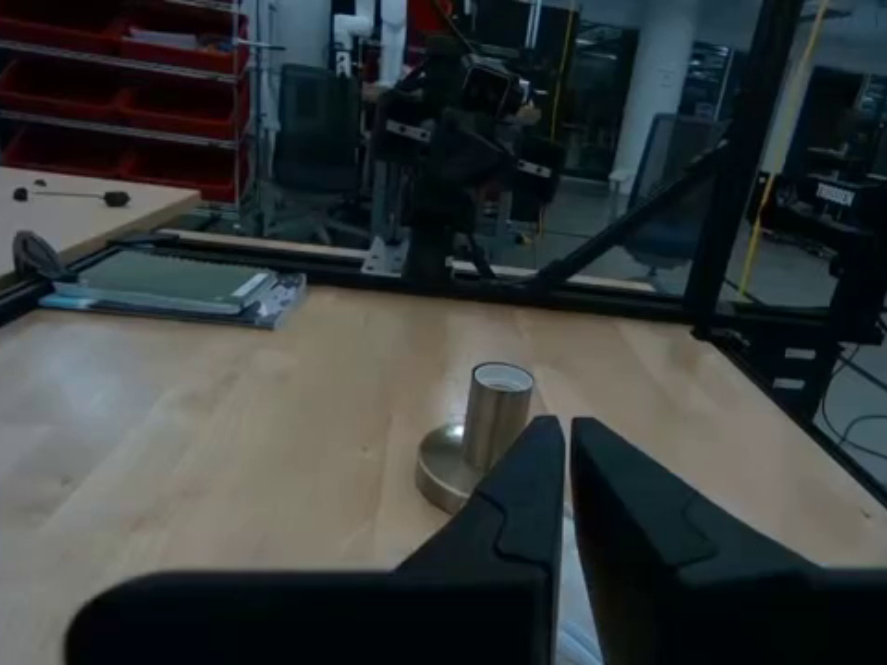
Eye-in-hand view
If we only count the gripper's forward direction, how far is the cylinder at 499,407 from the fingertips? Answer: around 23 cm
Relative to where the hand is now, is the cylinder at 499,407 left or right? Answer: left
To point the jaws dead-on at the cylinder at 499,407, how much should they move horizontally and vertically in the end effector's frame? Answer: 2 cm left, 11 cm down
